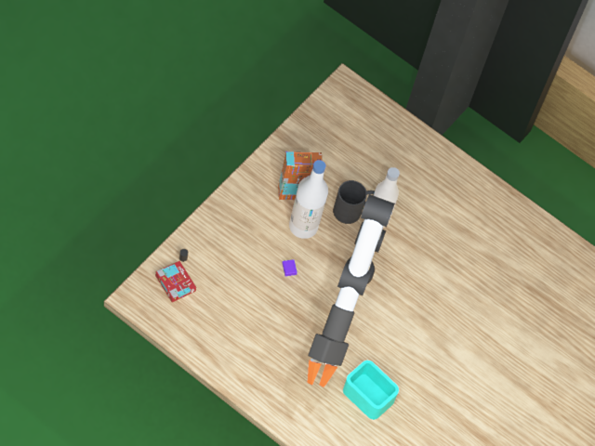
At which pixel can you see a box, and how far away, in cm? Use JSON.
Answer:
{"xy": [296, 172], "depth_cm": 472.8}

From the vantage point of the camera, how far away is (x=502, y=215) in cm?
490.9

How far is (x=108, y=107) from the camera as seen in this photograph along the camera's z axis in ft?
19.464

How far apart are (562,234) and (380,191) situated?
53.5 cm

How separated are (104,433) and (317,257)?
1.005m

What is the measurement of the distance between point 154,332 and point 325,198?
1.773 ft

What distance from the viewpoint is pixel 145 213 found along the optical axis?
226.75 inches

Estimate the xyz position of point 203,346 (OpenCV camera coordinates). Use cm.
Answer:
(-23.3, 30.5, 460.9)

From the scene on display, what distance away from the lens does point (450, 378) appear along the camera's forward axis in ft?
15.264

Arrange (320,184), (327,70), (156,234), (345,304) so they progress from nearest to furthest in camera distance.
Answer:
(345,304) → (320,184) → (156,234) → (327,70)

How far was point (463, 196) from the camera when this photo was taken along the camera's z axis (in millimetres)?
4922

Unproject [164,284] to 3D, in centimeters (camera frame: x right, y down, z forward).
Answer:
(-33.3, 15.4, 465.2)

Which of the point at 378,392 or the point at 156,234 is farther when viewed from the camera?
the point at 156,234

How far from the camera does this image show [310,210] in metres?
4.672

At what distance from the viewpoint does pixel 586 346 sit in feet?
15.576

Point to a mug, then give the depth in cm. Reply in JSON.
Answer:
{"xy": [350, 202], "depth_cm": 486.4}

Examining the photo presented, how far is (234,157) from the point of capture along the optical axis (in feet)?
19.359

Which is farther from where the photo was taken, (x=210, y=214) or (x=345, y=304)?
(x=210, y=214)

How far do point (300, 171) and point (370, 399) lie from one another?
605mm
